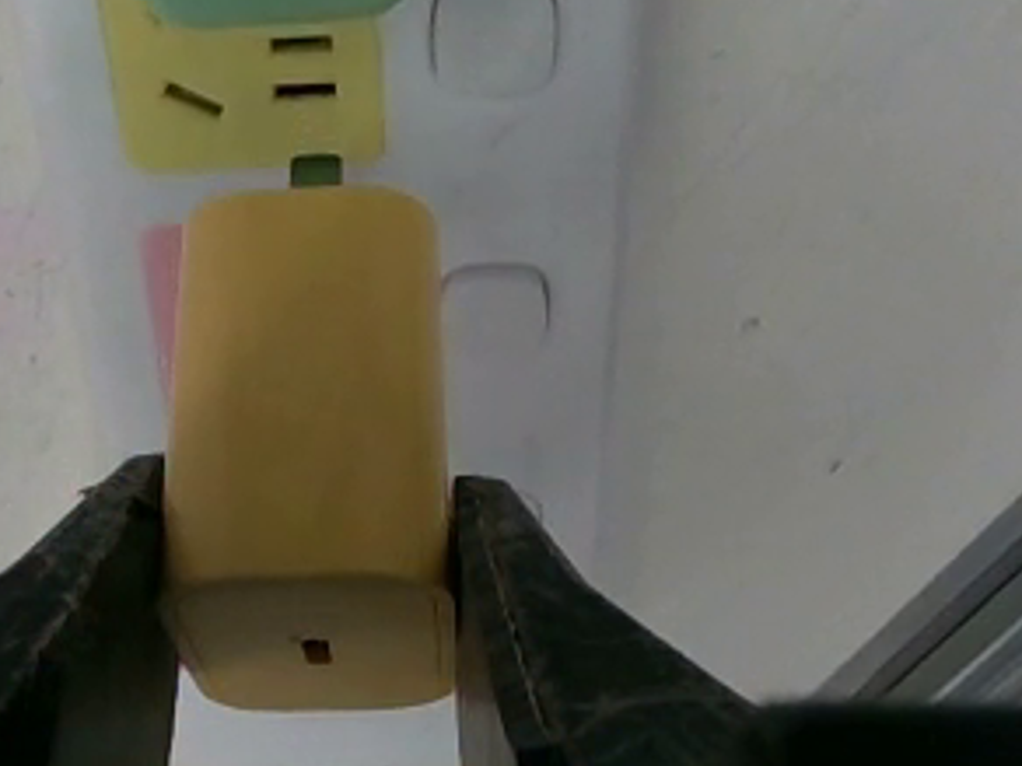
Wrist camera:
- If you crop this photo a little at a time from the top edge, which of the white power strip or the yellow plug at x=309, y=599 gets cut off first?
A) the white power strip
B) the yellow plug
- A
- If you cut the photo vertically between the yellow plug and the white power strip, would the white power strip be on the right-hand piece?
A) no
B) yes
- B
- A person stands opposite the camera, facing it. Is 'reach right from the white power strip' the right advice for getting the yellow plug?
A) yes
B) no
- A
- Reading the picture as a north-up map, is the yellow plug further south than the white power strip?
A) no
B) yes
- B
